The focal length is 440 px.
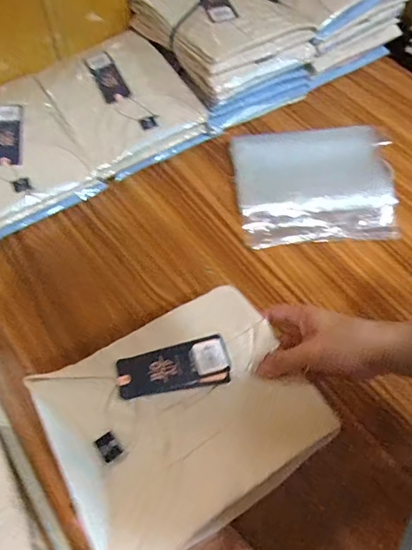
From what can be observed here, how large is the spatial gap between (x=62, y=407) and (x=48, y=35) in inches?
24.34

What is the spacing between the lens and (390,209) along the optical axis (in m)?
0.674

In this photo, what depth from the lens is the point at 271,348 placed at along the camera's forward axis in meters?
0.486

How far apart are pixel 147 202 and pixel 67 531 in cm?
45.1

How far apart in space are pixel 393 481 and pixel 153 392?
0.294 metres

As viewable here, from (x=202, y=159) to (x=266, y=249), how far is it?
0.200 meters

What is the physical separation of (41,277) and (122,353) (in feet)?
0.690

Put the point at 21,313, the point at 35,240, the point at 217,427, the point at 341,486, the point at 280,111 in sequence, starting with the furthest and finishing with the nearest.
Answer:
the point at 280,111 > the point at 35,240 > the point at 21,313 > the point at 341,486 > the point at 217,427

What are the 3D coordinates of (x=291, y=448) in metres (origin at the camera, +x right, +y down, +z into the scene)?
(0.083, 0.168, 0.421)

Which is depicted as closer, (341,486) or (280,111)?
(341,486)

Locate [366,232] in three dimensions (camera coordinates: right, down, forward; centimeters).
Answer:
(24.4, -6.5, 66.1)

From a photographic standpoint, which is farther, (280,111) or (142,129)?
(280,111)

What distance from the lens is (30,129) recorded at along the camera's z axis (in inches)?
25.30

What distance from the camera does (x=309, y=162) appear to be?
0.701 meters

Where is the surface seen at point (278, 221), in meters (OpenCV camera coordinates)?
(0.109, -0.080, 0.656)

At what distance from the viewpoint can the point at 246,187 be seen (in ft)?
2.242

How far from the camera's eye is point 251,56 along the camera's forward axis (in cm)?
67.9

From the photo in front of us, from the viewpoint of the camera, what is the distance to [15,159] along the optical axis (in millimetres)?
634

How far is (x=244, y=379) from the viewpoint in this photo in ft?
1.505

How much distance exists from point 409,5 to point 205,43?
1.427ft

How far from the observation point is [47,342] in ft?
1.866

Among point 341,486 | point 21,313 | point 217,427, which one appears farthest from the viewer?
point 21,313
